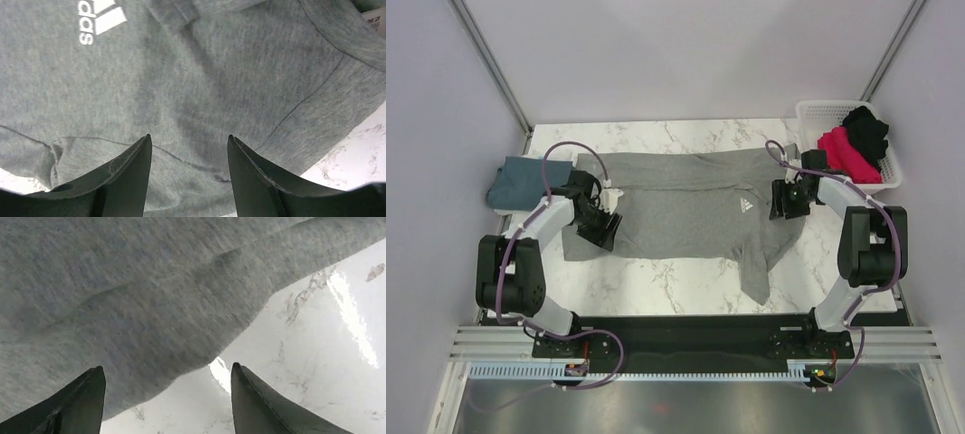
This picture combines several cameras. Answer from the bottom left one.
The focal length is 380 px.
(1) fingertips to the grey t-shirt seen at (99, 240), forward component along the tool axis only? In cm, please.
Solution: About 4.5 cm.
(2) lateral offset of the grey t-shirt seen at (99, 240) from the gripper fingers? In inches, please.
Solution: 1.1 in left.
